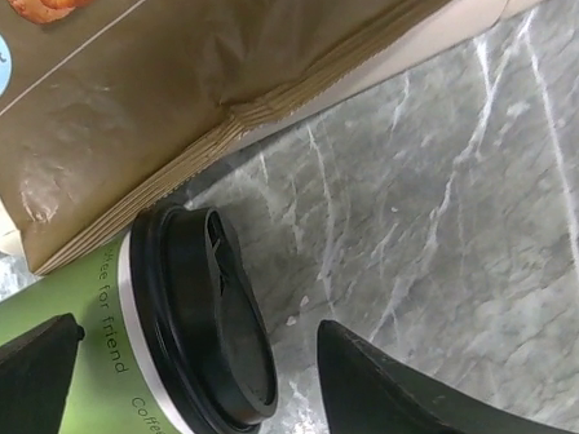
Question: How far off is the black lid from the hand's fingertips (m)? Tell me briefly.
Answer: Roughly 0.005 m.

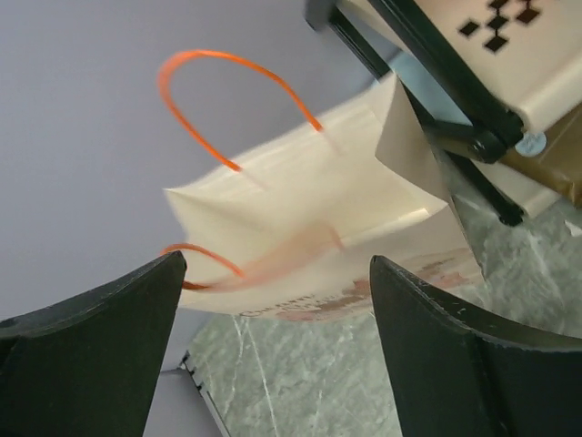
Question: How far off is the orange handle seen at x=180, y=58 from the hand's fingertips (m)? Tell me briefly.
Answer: Roughly 0.260 m.

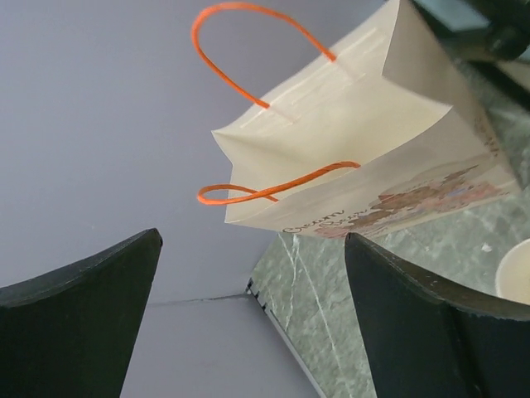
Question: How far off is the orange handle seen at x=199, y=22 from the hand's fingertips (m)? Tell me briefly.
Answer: Roughly 0.288 m.

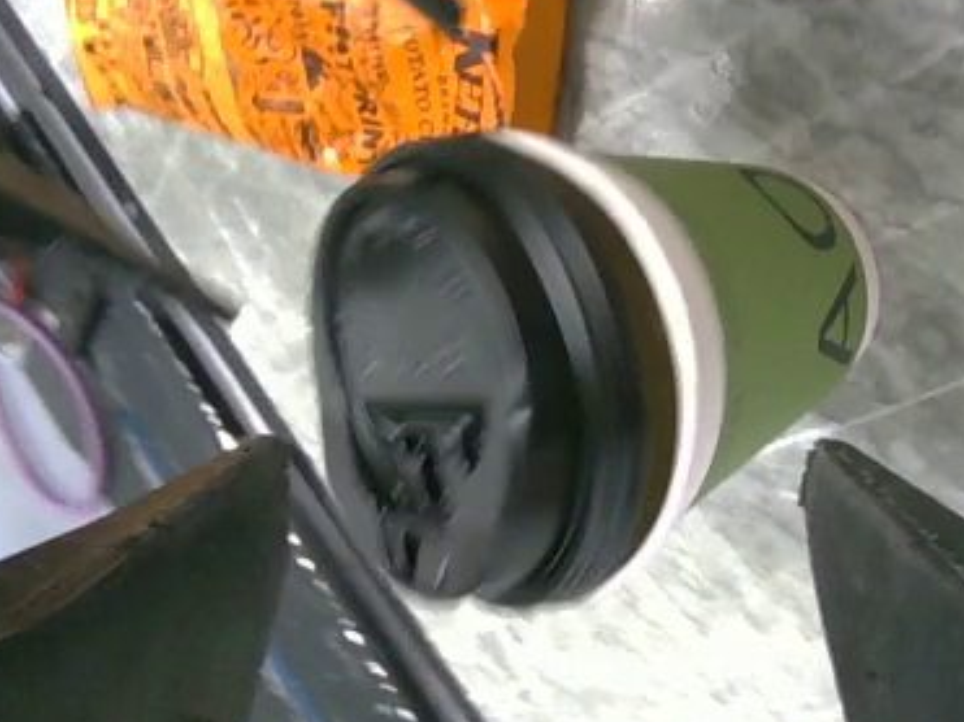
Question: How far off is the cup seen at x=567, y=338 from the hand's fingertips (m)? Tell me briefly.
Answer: Roughly 0.020 m.

